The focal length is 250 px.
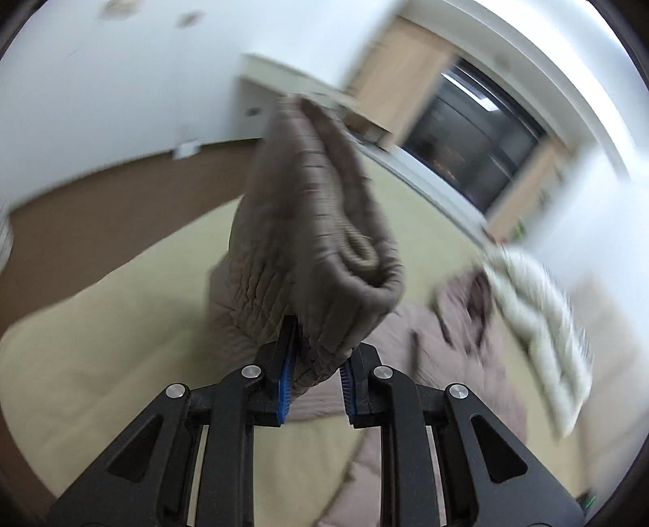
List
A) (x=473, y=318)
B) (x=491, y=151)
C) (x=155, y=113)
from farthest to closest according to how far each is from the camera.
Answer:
1. (x=491, y=151)
2. (x=155, y=113)
3. (x=473, y=318)

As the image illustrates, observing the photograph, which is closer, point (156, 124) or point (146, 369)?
point (146, 369)

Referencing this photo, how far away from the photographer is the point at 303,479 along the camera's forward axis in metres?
0.197

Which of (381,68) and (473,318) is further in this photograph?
(381,68)

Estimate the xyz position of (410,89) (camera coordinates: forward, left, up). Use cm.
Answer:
(232.5, -108.4, 220.1)

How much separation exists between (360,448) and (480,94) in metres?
3.850

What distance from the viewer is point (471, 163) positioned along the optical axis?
279.5 centimetres

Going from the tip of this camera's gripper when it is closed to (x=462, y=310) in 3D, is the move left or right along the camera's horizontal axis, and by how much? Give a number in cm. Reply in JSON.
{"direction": "right", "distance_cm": 32.6}

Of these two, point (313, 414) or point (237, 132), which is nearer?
point (313, 414)

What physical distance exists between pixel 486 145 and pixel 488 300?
3288 millimetres

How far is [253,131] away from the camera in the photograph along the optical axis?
7.004ft

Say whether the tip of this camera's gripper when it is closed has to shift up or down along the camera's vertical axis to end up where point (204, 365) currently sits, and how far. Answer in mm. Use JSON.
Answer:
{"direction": "down", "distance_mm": 65}

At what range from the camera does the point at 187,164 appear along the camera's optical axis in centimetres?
152.1

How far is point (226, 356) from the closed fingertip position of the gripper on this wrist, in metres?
0.111

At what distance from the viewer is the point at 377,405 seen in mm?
67

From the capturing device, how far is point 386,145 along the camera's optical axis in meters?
2.800

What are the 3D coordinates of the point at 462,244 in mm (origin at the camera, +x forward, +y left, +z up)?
(1214, -769, 150)

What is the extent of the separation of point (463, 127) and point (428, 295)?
10.700 feet

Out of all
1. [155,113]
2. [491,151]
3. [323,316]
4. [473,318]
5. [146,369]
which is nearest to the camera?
[323,316]

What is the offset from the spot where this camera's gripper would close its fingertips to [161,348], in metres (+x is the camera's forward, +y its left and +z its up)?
(0.090, 0.168, -0.047)

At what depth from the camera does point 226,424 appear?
0.169ft

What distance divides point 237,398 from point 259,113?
2476mm

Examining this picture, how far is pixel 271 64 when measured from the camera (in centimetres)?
123.8

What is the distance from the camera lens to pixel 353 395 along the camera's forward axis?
72 mm

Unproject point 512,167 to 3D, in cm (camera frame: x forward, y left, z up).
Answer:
(259.2, -272.3, 148.4)

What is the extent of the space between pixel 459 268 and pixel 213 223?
0.882m

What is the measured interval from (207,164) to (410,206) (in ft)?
4.809
